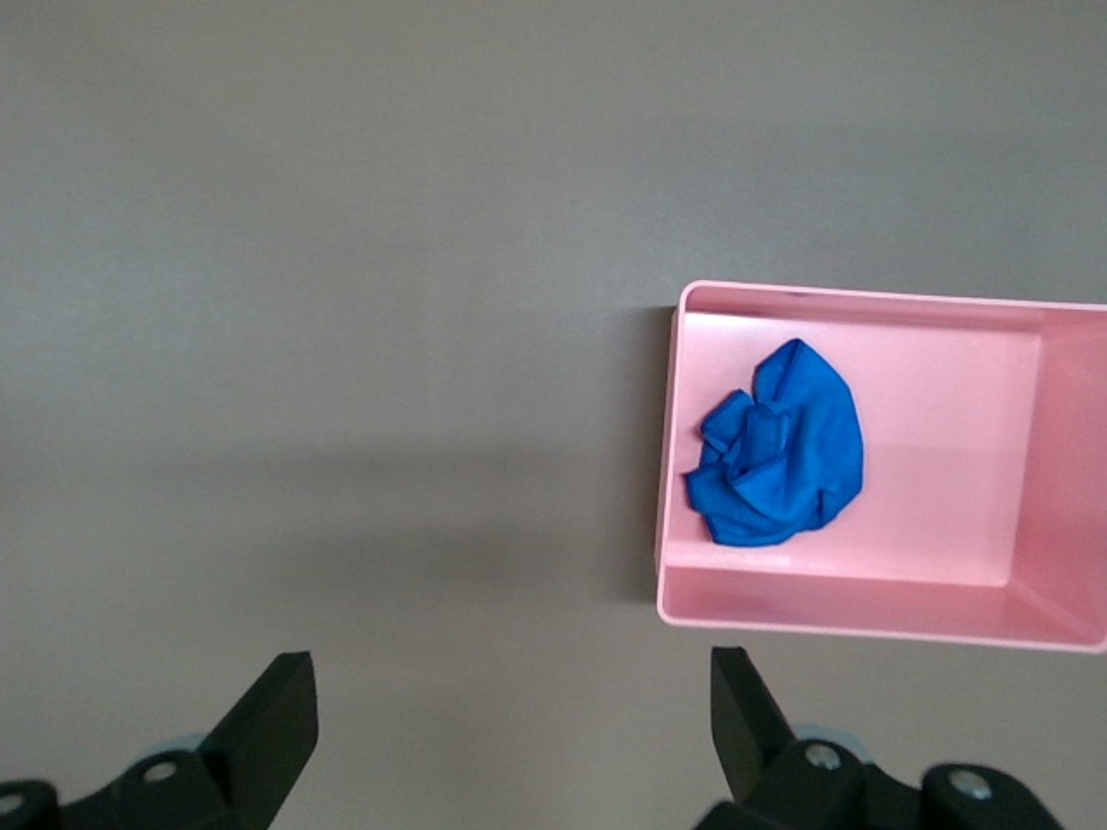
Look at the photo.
How wide should I open the fingers to get around the cloth? In centimeters, please. Answer: 16.1 cm
What's the depth to the cloth? In centimeters, please. Answer: 52.6 cm
Please report the distance between the lens and the bin. In centimeters, please. Answer: 53.0 cm
Give me the direct distance from the cloth at [779, 446] to the bin at [1021, 609]. In centimeters, please. Answer: 23.6 cm
